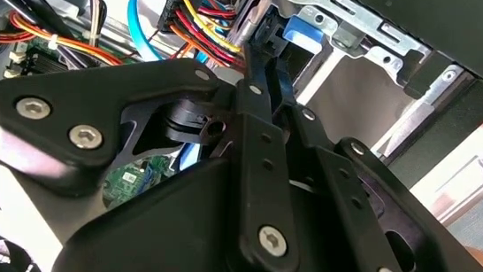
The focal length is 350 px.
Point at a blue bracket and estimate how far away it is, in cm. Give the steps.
Location: (302, 26)
Endpoints: (285, 25), (321, 44)
Apparent span = √((321 − 285)² + (44 − 25)²) = 41 px
Physical span ≈ 1.7 cm
Depth = focal length × physical span ÷ apparent span = 350 × 1.7 ÷ 41 = 14.5 cm
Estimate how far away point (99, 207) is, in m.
0.069
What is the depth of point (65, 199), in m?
0.067
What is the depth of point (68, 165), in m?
0.064
